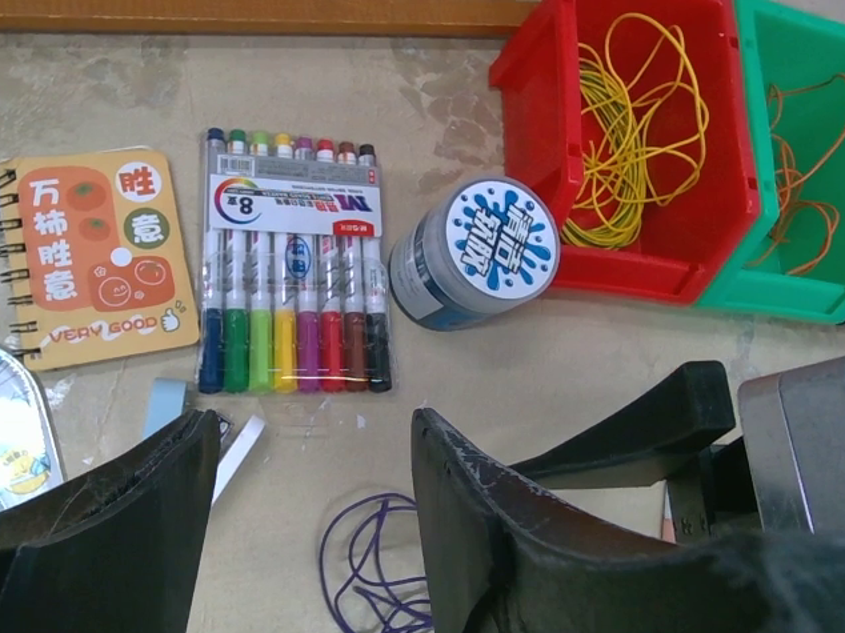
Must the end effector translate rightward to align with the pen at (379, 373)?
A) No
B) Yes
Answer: B) Yes
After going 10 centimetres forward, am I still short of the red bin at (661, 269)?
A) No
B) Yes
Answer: B) Yes
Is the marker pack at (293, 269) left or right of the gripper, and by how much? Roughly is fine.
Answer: 2 centimetres to the left
